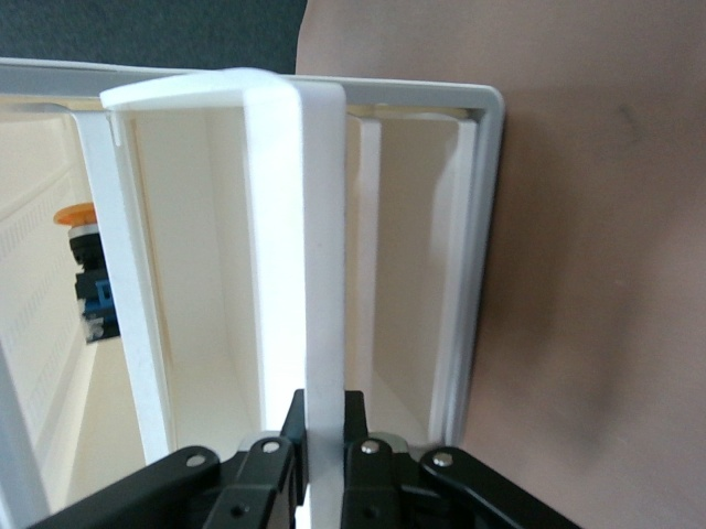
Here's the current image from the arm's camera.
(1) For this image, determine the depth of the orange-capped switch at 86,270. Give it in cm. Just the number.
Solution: 24.0
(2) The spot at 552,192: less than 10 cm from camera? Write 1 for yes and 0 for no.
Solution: 0
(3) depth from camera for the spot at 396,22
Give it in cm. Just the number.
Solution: 36.4
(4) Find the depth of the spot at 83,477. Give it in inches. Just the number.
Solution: 11.8
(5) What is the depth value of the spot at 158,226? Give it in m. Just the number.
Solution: 0.315
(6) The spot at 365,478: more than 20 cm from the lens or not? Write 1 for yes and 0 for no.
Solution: 0
